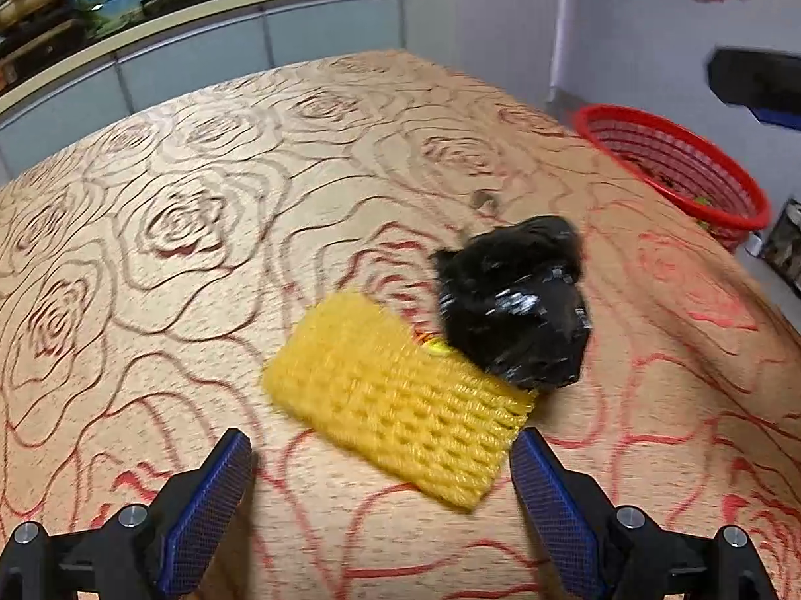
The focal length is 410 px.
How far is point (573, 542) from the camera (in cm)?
7.0
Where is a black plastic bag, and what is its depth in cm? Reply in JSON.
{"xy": [509, 301], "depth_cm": 10.2}
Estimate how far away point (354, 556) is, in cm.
10.3
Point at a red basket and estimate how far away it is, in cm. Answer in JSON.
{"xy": [685, 167], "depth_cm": 33.1}
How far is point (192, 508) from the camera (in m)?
0.077
